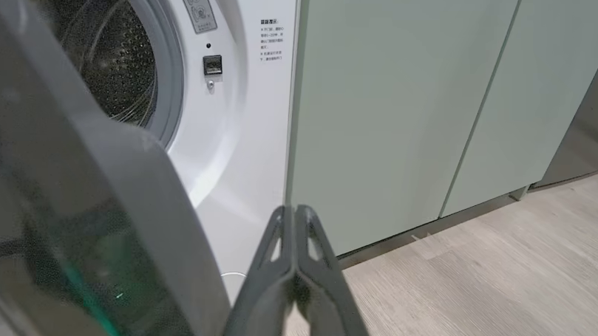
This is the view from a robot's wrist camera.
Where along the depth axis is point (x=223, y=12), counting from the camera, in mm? 382 mm
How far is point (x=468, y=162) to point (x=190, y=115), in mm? 631 mm
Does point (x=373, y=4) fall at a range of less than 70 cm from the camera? yes
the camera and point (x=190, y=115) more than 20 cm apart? yes
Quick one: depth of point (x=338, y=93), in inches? 19.8 in
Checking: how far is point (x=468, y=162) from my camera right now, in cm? 80.6 cm
